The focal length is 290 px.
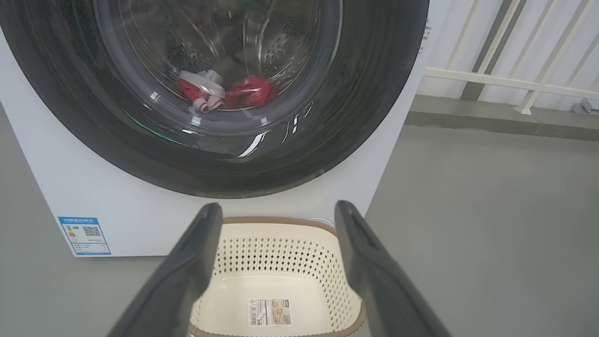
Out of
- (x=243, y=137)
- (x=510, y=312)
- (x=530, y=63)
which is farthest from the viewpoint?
(x=530, y=63)

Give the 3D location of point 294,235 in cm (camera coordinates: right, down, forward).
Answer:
(-1.0, 13.4, 56.4)

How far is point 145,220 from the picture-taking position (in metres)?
0.507

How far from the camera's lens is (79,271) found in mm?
532

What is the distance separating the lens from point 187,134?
0.414 meters

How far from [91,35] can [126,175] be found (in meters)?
0.215

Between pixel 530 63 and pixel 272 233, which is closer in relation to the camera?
pixel 272 233

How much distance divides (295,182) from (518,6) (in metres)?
1.350

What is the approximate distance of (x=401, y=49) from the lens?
0.350m

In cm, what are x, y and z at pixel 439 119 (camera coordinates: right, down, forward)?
(64.1, -22.4, 134.8)

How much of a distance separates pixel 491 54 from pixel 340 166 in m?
1.252

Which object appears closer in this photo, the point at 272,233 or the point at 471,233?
the point at 272,233

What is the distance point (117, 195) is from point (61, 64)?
23.3 centimetres

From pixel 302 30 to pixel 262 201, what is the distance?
0.970 feet

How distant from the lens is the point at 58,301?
1.576 ft

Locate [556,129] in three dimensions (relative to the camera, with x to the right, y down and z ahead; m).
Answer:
(1.170, -0.177, 1.345)

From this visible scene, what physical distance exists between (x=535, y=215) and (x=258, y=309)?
0.885 meters

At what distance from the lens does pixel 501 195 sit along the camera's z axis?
967mm

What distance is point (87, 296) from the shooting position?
1.632ft

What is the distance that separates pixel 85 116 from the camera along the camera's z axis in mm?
341

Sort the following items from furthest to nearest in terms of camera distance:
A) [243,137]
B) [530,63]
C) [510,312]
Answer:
[530,63]
[510,312]
[243,137]

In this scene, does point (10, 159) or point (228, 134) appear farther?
point (10, 159)

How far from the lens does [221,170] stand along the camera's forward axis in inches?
16.58
